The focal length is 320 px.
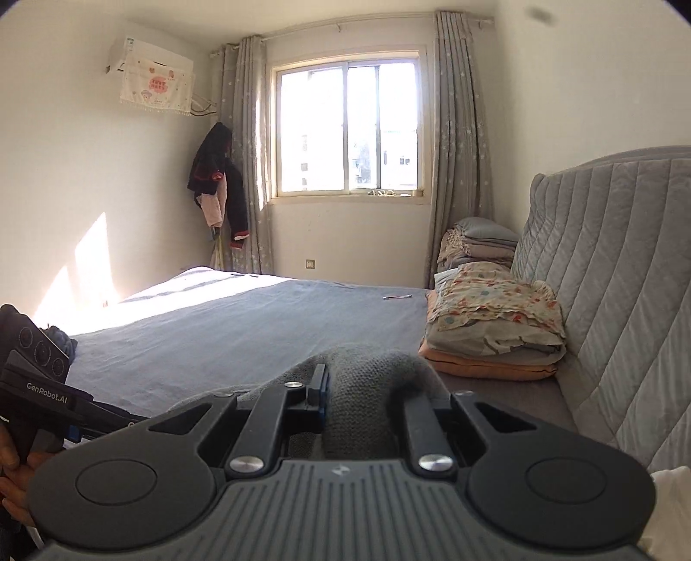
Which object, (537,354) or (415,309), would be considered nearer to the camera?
(537,354)

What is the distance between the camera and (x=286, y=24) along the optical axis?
2.224 meters

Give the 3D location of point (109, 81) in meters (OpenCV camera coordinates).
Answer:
(-1.723, -1.573, 1.528)

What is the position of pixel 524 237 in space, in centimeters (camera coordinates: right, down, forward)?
(91.0, -27.5, 139.1)

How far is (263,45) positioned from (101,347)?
9.969 ft

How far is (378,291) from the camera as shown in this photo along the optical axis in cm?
167.5

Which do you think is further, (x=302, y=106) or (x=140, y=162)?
(x=302, y=106)

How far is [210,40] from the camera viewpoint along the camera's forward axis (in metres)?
2.251

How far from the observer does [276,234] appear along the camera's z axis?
9.898ft

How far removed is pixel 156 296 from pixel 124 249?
88.3 cm

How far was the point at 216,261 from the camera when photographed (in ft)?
9.770

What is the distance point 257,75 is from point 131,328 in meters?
2.573

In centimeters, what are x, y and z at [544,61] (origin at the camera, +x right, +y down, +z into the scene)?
(103.3, -117.3, 106.4)

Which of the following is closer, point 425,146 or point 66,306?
point 66,306

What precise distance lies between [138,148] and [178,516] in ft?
9.206

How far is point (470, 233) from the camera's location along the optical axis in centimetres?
191.9

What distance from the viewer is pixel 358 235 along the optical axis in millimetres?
2787

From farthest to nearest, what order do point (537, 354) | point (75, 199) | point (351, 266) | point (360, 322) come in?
point (351, 266)
point (75, 199)
point (360, 322)
point (537, 354)

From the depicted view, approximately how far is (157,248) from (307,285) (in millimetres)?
1539

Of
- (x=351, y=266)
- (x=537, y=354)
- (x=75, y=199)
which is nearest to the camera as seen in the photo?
(x=537, y=354)

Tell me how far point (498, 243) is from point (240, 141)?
7.875 ft

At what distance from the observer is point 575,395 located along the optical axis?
23.97 inches

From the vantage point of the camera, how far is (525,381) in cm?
78.4
